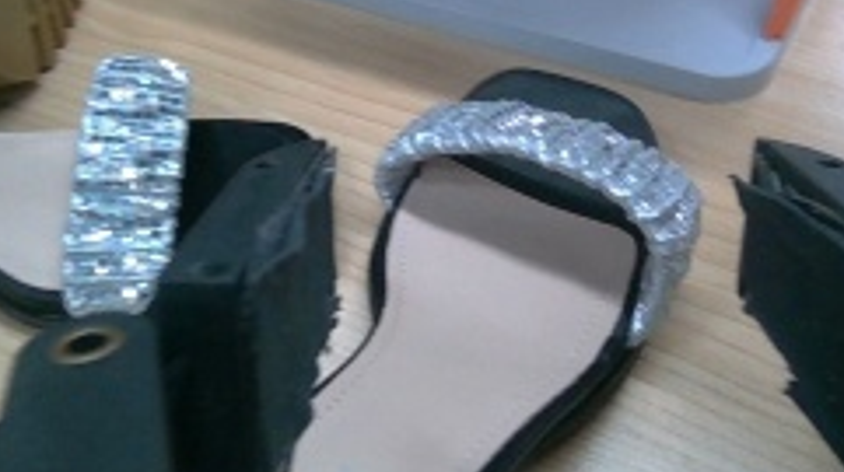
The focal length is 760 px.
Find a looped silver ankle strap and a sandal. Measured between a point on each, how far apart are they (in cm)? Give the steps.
Looped silver ankle strap: at (134, 124), depth ~ 23.7 cm
Sandal: at (541, 225), depth ~ 22.7 cm
Difference in the image plane ~ 12.9 cm
Depth difference = 23.7 - 22.7 = 1.0 cm
Total distance = sqrt(difference in the image plane**2 + depth difference**2) = sqrt(12.9**2 + 1.0**2) = 12.9 cm
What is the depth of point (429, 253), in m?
0.223
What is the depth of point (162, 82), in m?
0.253
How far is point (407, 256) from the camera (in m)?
0.223
